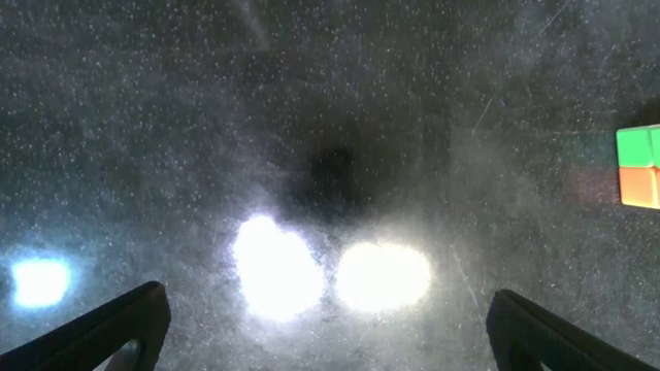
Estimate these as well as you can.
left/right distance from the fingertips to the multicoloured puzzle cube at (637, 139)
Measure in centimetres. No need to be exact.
Right: 19 centimetres
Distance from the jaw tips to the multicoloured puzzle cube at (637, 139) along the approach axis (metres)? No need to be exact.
0.13 metres
